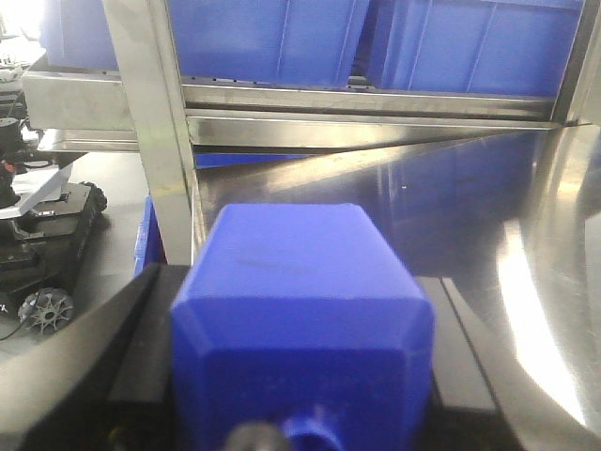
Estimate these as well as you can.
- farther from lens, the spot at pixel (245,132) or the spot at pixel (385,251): The spot at pixel (245,132).
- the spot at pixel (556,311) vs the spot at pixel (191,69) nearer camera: The spot at pixel (556,311).
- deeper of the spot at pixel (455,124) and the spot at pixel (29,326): The spot at pixel (29,326).
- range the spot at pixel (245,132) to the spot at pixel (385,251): 21.5 inches.
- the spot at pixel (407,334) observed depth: 2.7 inches.
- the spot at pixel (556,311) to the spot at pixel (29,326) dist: 55.6 inches.
